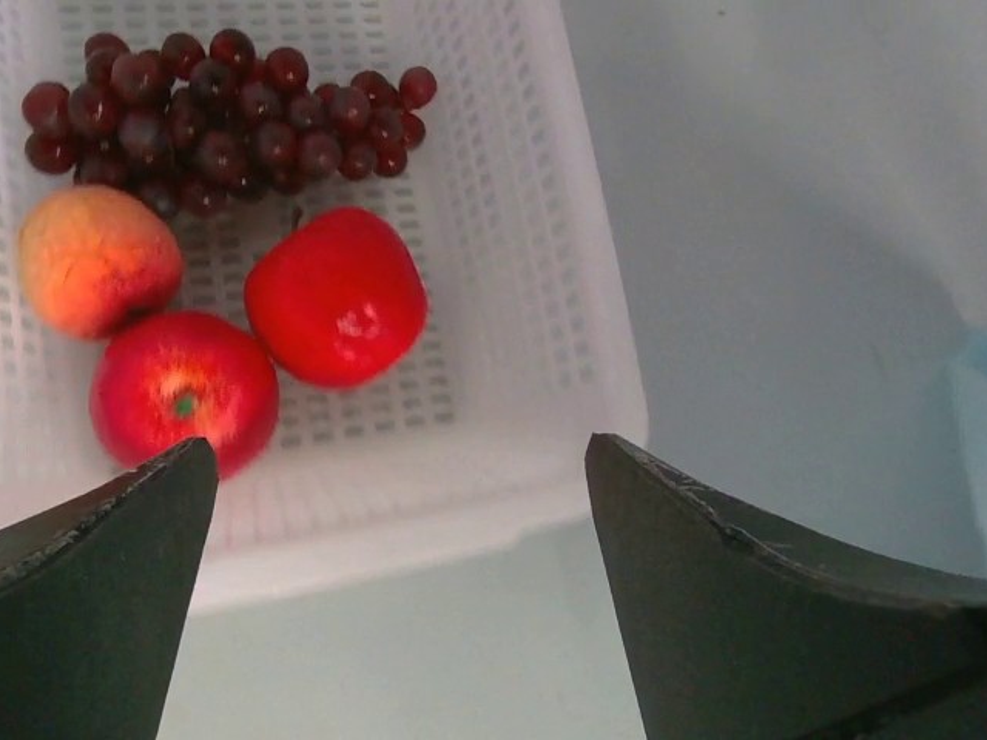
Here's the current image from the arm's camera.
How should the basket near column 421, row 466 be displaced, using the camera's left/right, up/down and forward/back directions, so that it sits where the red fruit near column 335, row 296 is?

3.6 centimetres left, 7.4 centimetres up, 3.7 centimetres back

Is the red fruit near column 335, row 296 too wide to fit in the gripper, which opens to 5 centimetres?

yes

